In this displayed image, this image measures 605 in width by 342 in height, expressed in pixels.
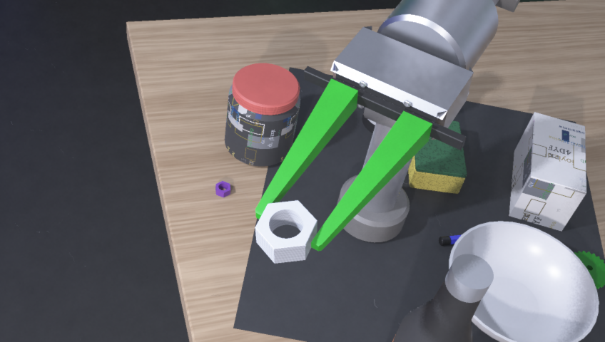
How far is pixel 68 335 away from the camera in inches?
65.37

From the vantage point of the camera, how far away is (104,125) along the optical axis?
2130 millimetres

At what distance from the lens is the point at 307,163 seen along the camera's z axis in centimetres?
46.9

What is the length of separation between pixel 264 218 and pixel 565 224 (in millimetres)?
539

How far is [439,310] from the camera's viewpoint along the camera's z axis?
53.1 cm

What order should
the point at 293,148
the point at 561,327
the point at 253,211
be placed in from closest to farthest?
the point at 293,148 → the point at 561,327 → the point at 253,211

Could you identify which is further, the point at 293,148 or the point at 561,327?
the point at 561,327

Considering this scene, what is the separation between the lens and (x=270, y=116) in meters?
0.805

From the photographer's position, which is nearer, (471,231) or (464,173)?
(471,231)

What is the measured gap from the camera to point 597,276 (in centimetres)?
81.4

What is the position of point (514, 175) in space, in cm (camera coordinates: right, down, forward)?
(26.4, 0.6, 90.6)

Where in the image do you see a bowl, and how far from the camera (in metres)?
[530,285], 0.796 metres

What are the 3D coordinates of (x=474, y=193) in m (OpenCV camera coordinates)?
(0.210, 0.027, 0.886)

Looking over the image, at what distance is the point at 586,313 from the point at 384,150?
40.3cm

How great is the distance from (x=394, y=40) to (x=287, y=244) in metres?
0.181

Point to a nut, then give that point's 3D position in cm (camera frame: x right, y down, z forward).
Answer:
[224, 186], at (-9.0, 1.8, 83.1)

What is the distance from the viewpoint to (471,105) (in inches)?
39.41

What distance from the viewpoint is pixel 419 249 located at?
81.4cm

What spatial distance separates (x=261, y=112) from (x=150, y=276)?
1.104 metres
